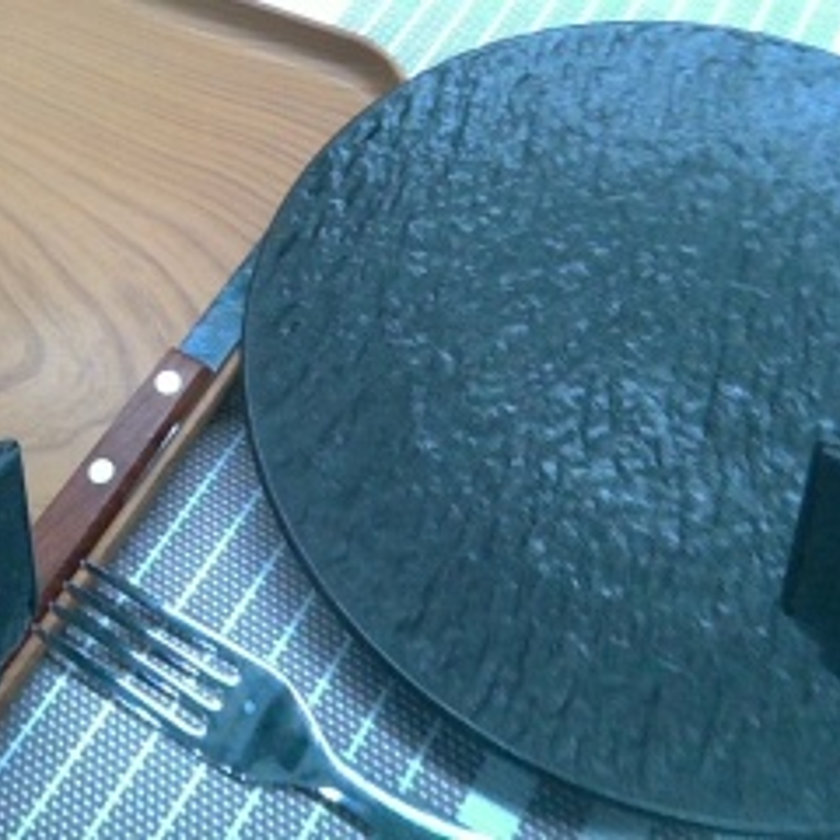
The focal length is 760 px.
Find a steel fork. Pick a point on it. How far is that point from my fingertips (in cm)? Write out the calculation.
Where the fingertips would meet: pixel (395, 463), depth ≈ 11.2 cm
Steel fork: pixel (152, 659), depth ≈ 17.3 cm
Forward = object depth - fingertip depth = 17.3 - 11.2 = 6.1 cm
Right of the fingertips ≈ -5.0 cm
Down from the fingertips ≈ 4.8 cm
Total distance = sqrt(forward^2 + right^2 + down^2) = sqrt(6.1^2 + (-5.0)^2 + 4.8^2) = 9.2 cm
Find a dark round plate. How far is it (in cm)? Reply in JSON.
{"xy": [659, 253], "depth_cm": 20.0}
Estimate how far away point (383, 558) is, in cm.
16.2
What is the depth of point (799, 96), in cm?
20.9
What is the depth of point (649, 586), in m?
0.162
